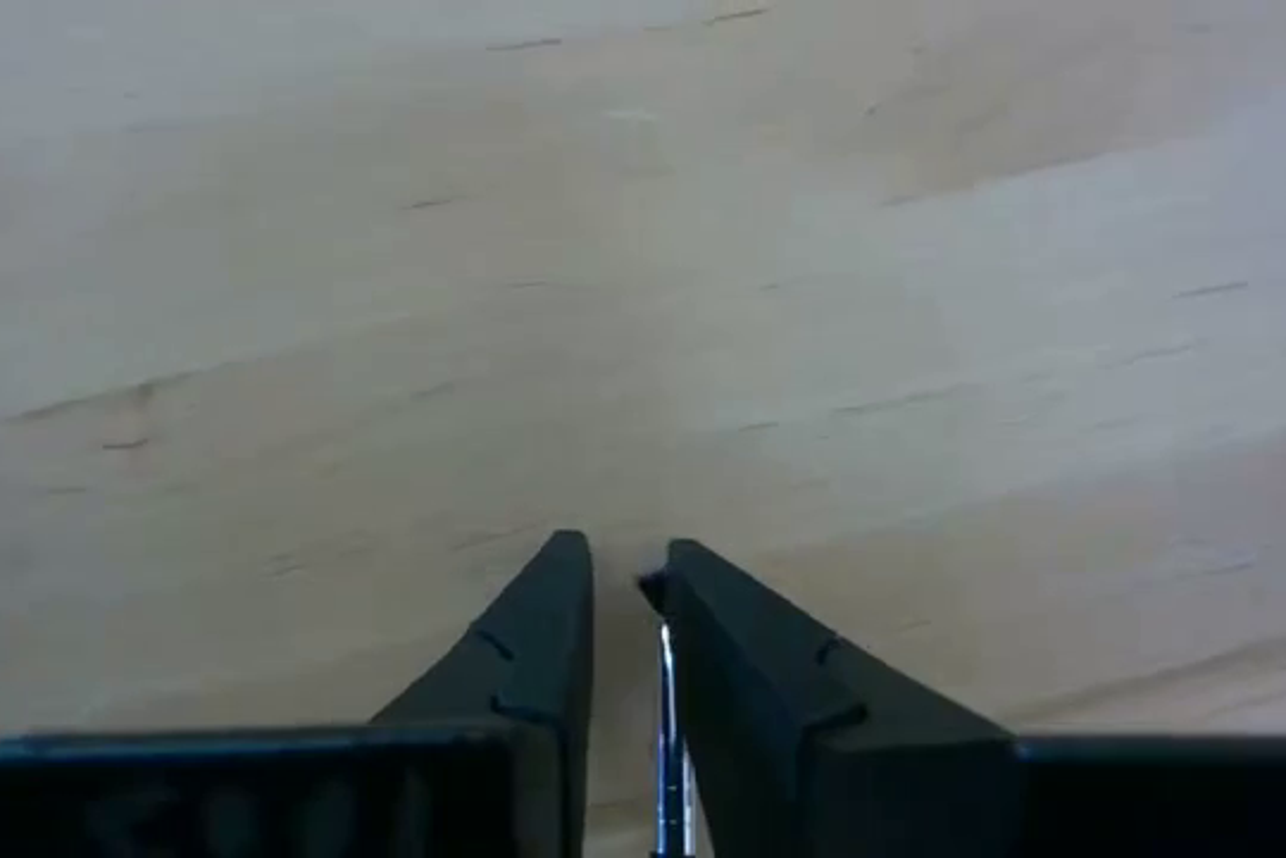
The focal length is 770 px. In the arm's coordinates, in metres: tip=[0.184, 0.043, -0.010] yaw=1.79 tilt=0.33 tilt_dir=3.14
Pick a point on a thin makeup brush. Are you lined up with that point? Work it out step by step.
Thin makeup brush: at (663, 699)
Where the gripper would land: (640, 570)
Offset right in the picture: about 0.002 m
Offset up in the picture: about -0.016 m
Picture right, in the arm's axes = (cos(yaw), sin(yaw)) = (cos(1.79), sin(1.79)) = (-0.217, 0.976)
Picture up, in the arm's axes = (-sin(yaw), cos(yaw)) = (-0.976, -0.217)
Move = offset right * picture right + offset up * picture up = 0.002 * (-0.217, 0.976) + (-0.016) * (-0.976, -0.217) = (0.015, 0.005) m
Target = tip + move = (0.184, 0.043) + (0.015, 0.005) = (0.199, 0.048) m
Length of the move = sqrt(0.015^2 + 0.005^2) = 0.016 m
Lined up (within 0.02 m)? 0.016 < 0.02, so yes
